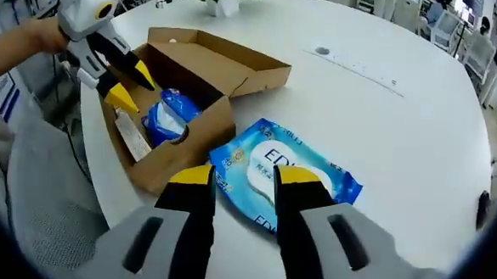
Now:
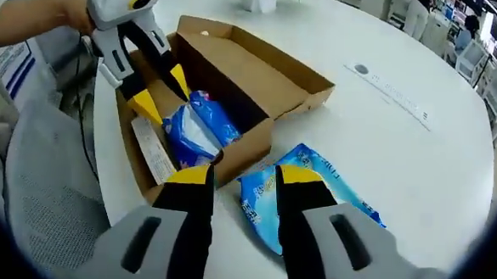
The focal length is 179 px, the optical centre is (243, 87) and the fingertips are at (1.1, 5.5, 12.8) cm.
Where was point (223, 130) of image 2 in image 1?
[192, 117]
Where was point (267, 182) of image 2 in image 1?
[233, 155]
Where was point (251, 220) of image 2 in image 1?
[223, 190]
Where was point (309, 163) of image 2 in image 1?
[272, 135]
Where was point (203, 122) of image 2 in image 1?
[175, 112]
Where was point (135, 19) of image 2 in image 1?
[100, 30]
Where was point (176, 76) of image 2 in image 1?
[140, 70]
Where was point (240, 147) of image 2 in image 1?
[203, 124]
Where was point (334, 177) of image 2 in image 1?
[297, 144]
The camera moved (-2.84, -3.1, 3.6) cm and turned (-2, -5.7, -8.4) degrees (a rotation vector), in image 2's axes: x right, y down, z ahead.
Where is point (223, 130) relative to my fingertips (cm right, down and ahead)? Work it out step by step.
Match in image 1: (192, 117)
Lens distortion: small
Without the rotation = (192, 117) rotated by (2, 5.7, 8.4) degrees = (208, 104)
Shift in y = 104 - 130 = -26 px
Pixels from centre = 104 - 87 = 17 px
Depth = (focal length * move down - pixels from centre * move ahead) / shift = (179 * (-3.1) - 17 * 3.6) / (-26) = (-554.9 - 61.2) / (-26) = -616.1 / (-26) = 23.7 cm
Right of the camera: about -2.8 cm
Down from the camera: about 5.8 cm
Offset = (right, down, depth) - fingertips = (-2.8, 5.8, 23.7) - (1.1, 5.5, 12.8) = (-3.9, 0.3, 10.9) cm
Between the fingers? no
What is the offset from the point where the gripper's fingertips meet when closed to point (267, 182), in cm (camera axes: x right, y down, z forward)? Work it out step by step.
Match in image 1: (233, 155)
Lens distortion: too large to triangulate
Estimated depth: about 17.8 cm
Right of the camera: about 2.6 cm
Down from the camera: about 10.6 cm
Offset = (right, down, depth) - fingertips = (2.6, 10.6, 17.8) - (1.1, 5.5, 12.8) = (1.5, 5.1, 5.0) cm
Between the fingers? no
